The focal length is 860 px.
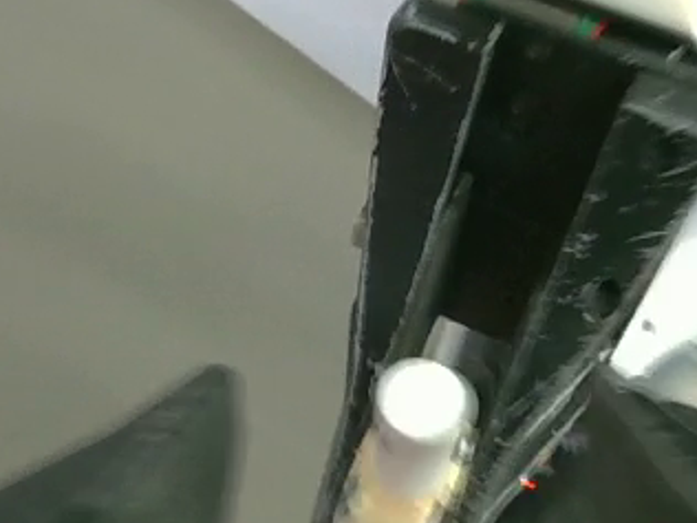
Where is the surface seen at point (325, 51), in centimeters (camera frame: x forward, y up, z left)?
(82.6, 19.9, 2.1)

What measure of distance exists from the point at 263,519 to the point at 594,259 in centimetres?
42.5

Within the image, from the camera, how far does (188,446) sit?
12.4 centimetres

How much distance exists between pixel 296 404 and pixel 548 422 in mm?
434

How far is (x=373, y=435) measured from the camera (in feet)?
0.519

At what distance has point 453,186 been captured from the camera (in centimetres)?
18.3

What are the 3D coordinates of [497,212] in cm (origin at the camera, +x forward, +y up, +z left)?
(20.3, 1.1, -3.5)

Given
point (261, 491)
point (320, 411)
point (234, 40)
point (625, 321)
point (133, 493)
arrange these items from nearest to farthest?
point (133, 493), point (625, 321), point (261, 491), point (320, 411), point (234, 40)

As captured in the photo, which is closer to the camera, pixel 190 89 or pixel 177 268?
pixel 177 268

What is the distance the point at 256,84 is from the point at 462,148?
609mm

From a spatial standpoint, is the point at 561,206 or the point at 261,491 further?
the point at 261,491

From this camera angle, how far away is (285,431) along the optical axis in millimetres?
593

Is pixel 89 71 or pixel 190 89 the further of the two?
pixel 190 89

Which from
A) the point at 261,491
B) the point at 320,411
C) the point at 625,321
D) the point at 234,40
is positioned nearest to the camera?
the point at 625,321

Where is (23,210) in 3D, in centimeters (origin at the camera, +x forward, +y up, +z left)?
(58.7, 3.4, 21.6)

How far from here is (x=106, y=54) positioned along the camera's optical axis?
697mm

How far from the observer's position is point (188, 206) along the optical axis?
2.151ft

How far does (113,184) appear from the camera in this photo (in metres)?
0.634

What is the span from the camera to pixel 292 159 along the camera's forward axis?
736 millimetres

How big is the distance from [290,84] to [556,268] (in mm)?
639

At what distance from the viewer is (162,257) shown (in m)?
0.621

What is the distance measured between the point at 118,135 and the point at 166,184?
52 mm

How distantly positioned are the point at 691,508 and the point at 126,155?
609 millimetres
